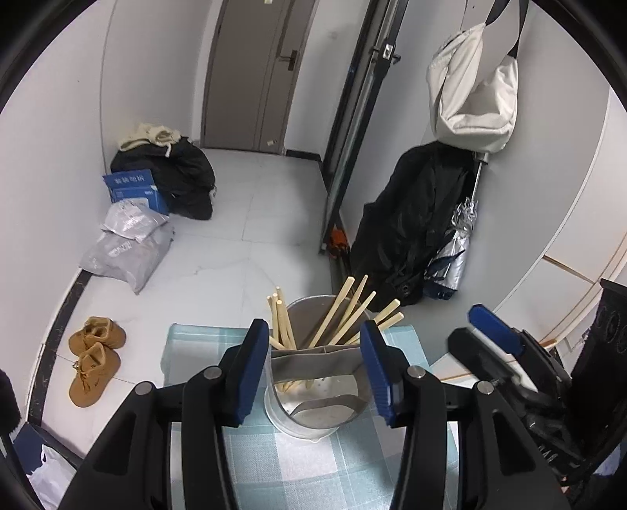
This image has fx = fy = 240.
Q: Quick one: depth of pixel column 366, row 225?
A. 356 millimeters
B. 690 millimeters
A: B
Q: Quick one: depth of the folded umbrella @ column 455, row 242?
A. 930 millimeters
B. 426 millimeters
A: B
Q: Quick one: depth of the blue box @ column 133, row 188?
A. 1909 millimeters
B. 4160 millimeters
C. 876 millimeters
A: C
